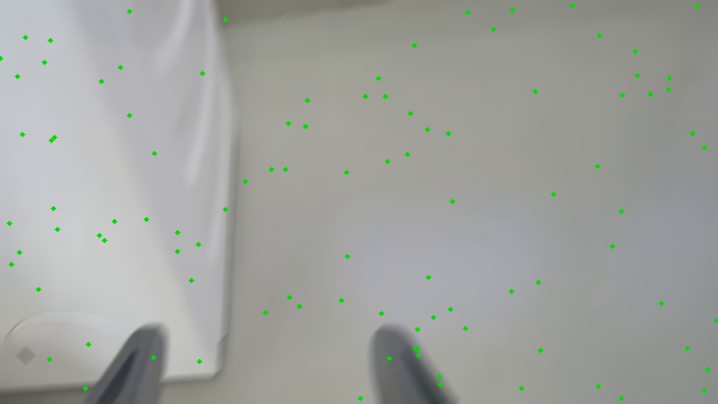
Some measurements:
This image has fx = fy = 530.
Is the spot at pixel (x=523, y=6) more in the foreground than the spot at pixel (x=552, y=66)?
No.
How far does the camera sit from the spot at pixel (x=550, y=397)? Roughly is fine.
Roughly 432 millimetres.
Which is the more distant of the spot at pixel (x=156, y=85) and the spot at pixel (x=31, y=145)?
The spot at pixel (x=156, y=85).
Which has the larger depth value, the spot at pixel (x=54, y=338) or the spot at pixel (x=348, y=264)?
The spot at pixel (x=348, y=264).
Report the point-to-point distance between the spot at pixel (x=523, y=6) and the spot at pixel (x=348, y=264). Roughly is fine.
Roughly 592 millimetres.
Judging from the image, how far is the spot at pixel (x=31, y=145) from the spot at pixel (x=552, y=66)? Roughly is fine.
Roughly 704 millimetres.
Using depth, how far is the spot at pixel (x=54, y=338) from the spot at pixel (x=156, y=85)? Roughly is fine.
Roughly 210 millimetres.
